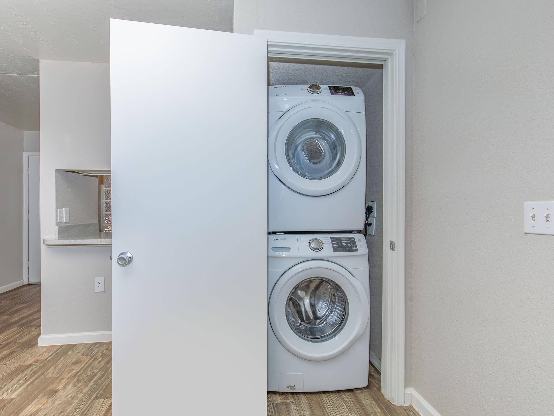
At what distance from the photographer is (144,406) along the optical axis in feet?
4.40

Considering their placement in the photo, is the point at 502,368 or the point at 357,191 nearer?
the point at 502,368

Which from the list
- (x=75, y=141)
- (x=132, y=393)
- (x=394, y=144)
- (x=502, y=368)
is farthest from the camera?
(x=75, y=141)

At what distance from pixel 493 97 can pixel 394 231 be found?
745 millimetres

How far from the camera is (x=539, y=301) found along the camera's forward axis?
994 mm

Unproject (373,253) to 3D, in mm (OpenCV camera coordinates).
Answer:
(665, 312, 2087)

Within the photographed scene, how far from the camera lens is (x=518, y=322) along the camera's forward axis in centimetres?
106

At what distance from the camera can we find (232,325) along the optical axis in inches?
55.8

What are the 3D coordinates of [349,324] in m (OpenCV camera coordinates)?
(0.41, 0.67, 1.72)

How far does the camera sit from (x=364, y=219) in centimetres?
192

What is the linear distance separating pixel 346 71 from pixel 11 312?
393cm

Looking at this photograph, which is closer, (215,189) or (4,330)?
(215,189)

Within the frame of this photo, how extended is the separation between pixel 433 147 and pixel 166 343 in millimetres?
1578

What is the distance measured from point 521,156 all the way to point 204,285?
1.35 metres

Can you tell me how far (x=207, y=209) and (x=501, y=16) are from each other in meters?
1.39

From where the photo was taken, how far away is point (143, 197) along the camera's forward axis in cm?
133

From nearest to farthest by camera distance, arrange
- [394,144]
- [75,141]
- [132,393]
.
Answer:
1. [132,393]
2. [394,144]
3. [75,141]

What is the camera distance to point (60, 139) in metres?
2.32

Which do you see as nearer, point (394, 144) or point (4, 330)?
point (394, 144)

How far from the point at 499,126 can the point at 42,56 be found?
2963 millimetres

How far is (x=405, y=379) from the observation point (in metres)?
1.66

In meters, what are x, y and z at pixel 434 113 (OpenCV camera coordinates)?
(0.77, -0.46, 1.48)

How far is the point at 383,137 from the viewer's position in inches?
67.2
